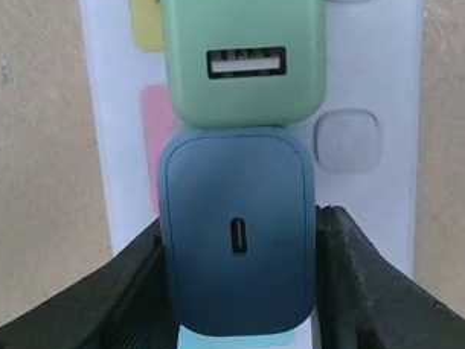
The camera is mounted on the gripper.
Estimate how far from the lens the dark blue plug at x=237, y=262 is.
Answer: 12.7 centimetres
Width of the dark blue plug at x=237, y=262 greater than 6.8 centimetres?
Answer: No
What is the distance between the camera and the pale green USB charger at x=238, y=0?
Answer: 11.2 centimetres
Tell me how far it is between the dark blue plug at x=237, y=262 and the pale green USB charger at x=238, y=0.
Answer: 5.0 centimetres
